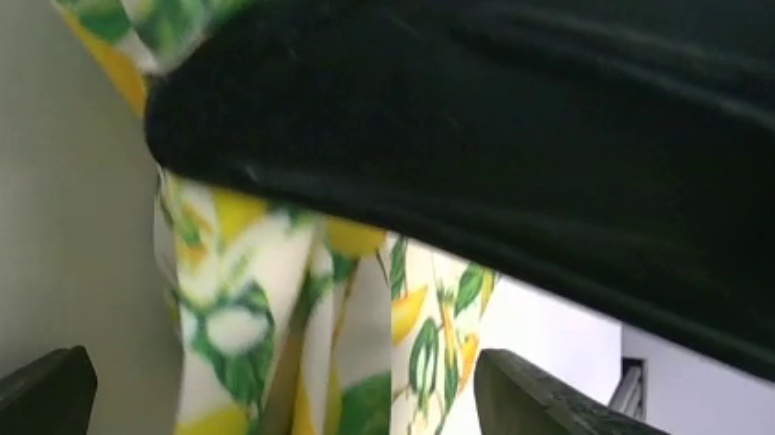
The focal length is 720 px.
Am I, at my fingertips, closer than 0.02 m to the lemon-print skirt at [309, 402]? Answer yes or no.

No.

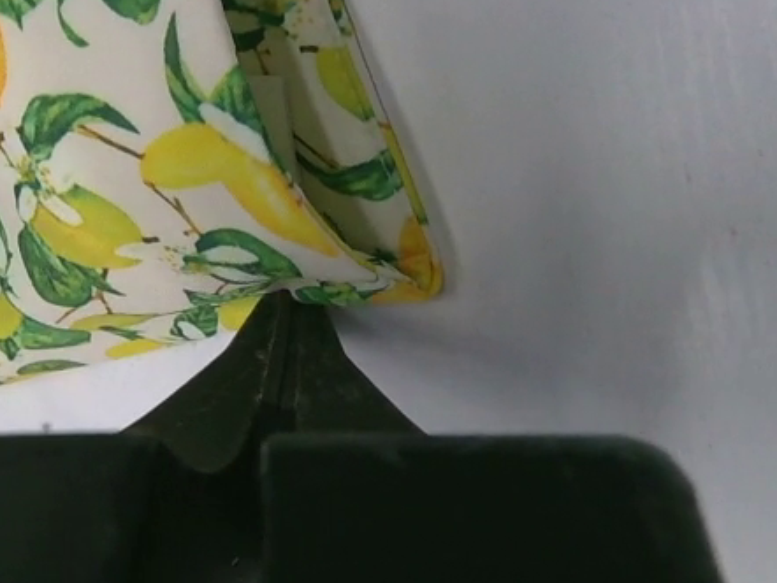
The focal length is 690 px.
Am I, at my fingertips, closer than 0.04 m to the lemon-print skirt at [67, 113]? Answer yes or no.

No.

